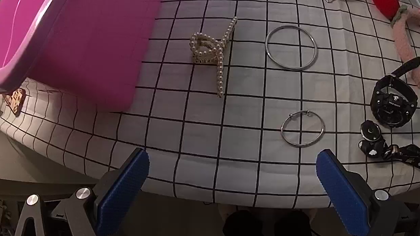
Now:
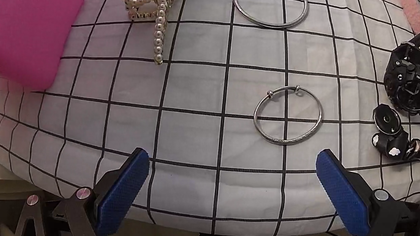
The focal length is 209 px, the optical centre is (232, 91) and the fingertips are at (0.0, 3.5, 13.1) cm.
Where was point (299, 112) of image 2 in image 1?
[309, 126]
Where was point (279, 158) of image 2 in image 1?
[296, 155]
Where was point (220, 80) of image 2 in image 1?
[259, 107]
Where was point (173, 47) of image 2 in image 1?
[227, 84]
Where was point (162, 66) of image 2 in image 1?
[222, 98]
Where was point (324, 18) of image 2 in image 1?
[328, 60]
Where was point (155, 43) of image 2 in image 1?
[218, 84]
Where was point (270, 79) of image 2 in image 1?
[291, 106]
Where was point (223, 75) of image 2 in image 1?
[261, 104]
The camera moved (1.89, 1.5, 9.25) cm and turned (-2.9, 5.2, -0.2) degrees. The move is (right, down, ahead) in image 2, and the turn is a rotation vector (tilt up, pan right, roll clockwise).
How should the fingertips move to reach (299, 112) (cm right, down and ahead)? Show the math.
Same point in image 1: (309, 126)
Lens distortion: too large to triangulate
Depth: about 15.2 cm
Right of the camera = (x - centre x) * depth / focal length = (299 - 232) * 15.2 / 209 = 4.9 cm
Down from the camera = (y - centre y) * depth / focal length = (112 - 91) * 15.2 / 209 = 1.5 cm
From the fingertips = (right, down, depth) - fingertips = (4.9, 1.5, 15.2) - (0.0, 3.5, 13.1) = (4.9, -2.0, 2.1) cm
Between the fingers? no
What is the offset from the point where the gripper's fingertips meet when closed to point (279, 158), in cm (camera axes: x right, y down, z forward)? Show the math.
Same point in image 1: (296, 155)
Lens distortion: too large to triangulate
Depth: about 14.2 cm
Right of the camera: about 3.4 cm
Down from the camera: about 4.8 cm
From the fingertips = (right, down, depth) - fingertips = (3.4, 4.8, 14.2) - (0.0, 3.5, 13.1) = (3.4, 1.3, 1.1) cm
Between the fingers? maybe
